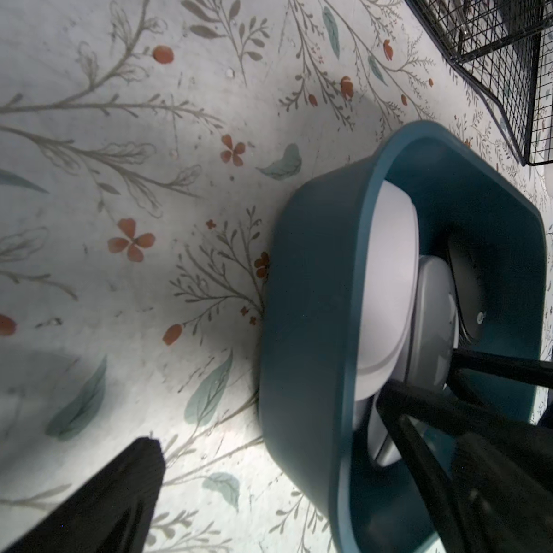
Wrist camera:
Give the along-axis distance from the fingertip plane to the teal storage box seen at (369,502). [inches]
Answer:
0.9
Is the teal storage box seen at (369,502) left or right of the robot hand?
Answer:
right
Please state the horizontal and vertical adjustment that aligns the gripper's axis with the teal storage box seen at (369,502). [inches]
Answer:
right: 1.3 / down: 2.6
